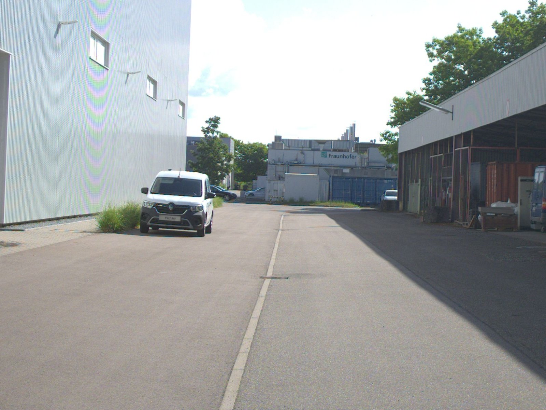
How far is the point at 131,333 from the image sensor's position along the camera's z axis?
1162 cm

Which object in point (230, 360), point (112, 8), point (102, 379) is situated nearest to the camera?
point (102, 379)

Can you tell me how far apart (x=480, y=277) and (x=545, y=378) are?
10.5 meters

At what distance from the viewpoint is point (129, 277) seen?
18184mm

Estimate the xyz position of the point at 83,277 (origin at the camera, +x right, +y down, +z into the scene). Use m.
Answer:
(-2.86, 1.08, 17.60)

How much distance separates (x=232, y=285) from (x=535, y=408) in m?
10.3

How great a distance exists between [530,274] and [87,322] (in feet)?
34.7

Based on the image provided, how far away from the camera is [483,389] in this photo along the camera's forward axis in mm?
9039

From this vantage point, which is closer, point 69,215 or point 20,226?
point 20,226

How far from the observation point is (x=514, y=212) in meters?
41.5

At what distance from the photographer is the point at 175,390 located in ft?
28.1

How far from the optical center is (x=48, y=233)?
94.2 feet

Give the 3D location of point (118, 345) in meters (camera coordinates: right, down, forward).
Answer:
(-1.40, 1.27, 10.64)

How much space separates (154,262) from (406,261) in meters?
5.45

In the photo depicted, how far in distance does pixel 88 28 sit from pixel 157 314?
26.2m

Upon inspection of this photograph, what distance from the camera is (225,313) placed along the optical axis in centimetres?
1401

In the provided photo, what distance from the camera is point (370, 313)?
14.2 meters

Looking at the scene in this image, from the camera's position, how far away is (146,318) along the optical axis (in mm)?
13081

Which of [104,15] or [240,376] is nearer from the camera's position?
[240,376]

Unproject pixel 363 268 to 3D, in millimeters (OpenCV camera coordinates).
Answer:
(1700, 1182, 22027)

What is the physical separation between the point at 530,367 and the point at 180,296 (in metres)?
6.73

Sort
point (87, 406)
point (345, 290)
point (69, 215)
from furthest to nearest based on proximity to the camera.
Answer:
point (69, 215), point (345, 290), point (87, 406)

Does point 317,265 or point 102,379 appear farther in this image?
point 317,265
